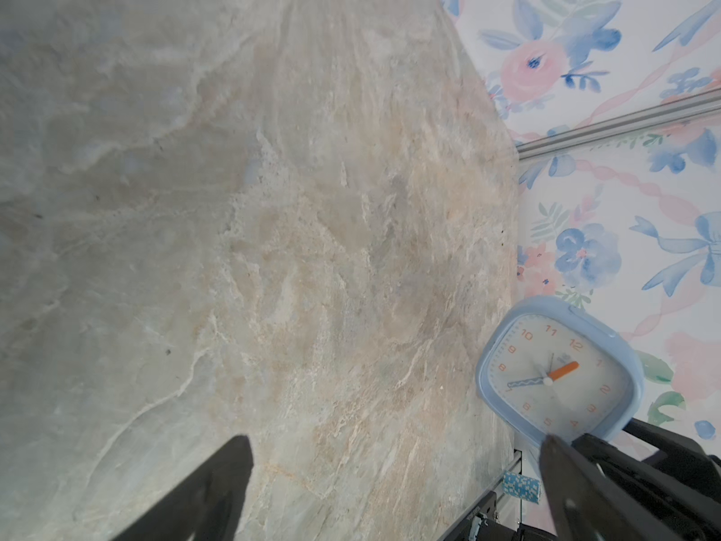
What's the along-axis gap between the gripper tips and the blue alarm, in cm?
9.0

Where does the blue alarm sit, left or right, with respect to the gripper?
right

